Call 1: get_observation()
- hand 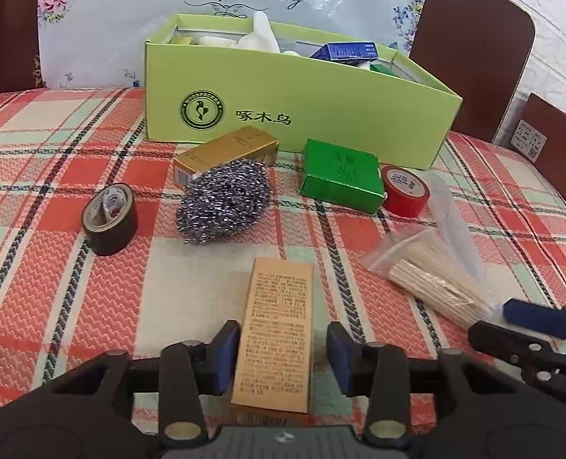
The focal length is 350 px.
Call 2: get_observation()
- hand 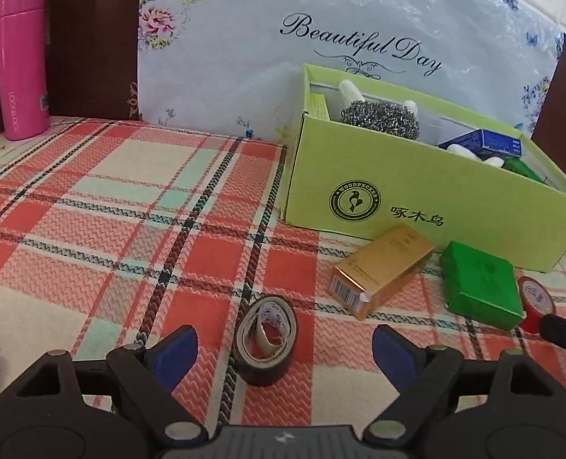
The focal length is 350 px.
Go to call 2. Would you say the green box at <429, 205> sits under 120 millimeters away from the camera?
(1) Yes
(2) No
(2) No
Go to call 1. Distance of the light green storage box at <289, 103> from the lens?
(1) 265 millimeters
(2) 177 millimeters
(1) 265 millimeters
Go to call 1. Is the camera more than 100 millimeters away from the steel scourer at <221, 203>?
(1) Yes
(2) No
(1) Yes
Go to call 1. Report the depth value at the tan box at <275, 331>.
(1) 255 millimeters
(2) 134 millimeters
(2) 134 millimeters
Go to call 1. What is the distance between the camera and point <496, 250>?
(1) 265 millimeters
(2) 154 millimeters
(1) 265 millimeters
